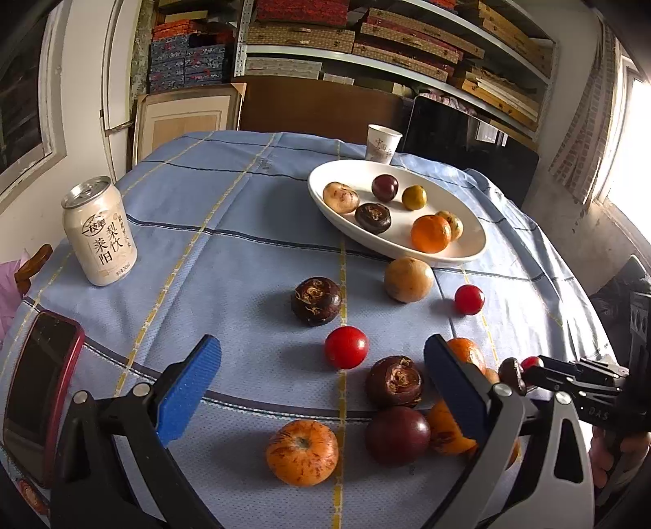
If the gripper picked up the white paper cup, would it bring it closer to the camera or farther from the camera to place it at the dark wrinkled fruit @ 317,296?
closer
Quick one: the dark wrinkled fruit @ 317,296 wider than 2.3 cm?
Yes.
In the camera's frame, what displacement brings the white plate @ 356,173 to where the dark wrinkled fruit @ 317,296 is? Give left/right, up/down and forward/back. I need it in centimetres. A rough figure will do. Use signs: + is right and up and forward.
(-6, -18, -20)
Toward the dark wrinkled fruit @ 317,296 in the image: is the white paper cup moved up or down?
down
